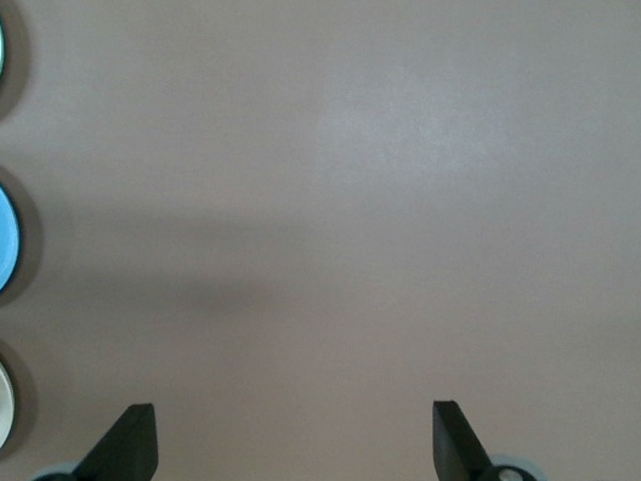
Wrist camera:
<question>How far off is point (296, 440) from whoever took this picture? Tell me briefly.</question>
<answer>Roughly 614 mm from the viewpoint.</answer>
<question>Say whether point (357, 148) is located less than 430 mm from the camera that shot this.</question>
<answer>No</answer>
<question>Depth of point (470, 219) from the viewer? Tell me briefly.</question>
<answer>The camera is 566 mm from point (470, 219).</answer>
<question>What's the spatial distance between point (296, 440) and point (438, 10)? Tell me briefly.</question>
<answer>About 555 mm.</answer>
<question>Measure how far point (357, 148) and point (463, 145) are from each other. Tell me briefly.</question>
<answer>About 125 mm apart.</answer>
<question>From this vantage point, how far off is point (366, 243)? Tell me briefly.</question>
<answer>That's 571 mm.</answer>
<question>What's the depth to point (438, 10)? Tell me briefly.</question>
<answer>It's roughly 527 mm from the lens.</answer>
<question>distance camera point (463, 145)
Tell me briefly.</question>
<answer>About 551 mm.</answer>
